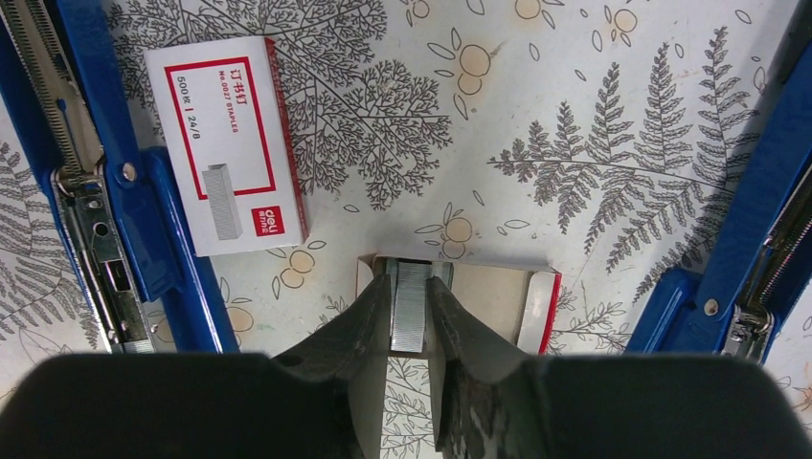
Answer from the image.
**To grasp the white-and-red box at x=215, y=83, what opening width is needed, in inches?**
~1.6 in

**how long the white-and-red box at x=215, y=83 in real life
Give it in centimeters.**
~6.8 cm

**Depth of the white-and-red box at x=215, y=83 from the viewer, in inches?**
~5.1 in

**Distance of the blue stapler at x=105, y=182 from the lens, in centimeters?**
~12.0 cm

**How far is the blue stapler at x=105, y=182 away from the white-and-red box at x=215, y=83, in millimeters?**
~44 mm

